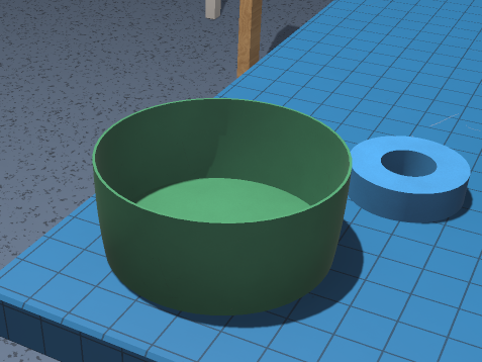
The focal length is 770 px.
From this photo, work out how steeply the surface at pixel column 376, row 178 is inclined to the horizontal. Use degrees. 1
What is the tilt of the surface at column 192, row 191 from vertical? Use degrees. 90
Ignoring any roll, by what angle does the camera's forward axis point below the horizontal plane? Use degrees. 30
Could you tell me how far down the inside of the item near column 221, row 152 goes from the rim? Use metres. 0.051
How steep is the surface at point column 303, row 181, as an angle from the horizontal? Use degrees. 85
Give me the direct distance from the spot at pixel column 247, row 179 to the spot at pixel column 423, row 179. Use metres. 0.101
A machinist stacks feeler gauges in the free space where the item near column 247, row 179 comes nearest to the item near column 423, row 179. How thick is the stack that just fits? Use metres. 0.026
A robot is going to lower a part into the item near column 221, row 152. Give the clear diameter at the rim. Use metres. 0.127
